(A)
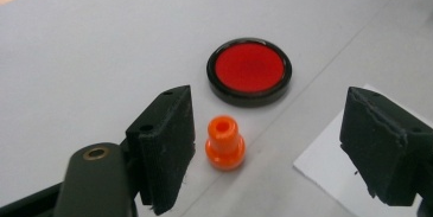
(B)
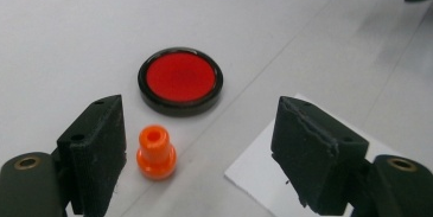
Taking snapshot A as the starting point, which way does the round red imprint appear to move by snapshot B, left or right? left
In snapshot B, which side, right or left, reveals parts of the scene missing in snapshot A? right
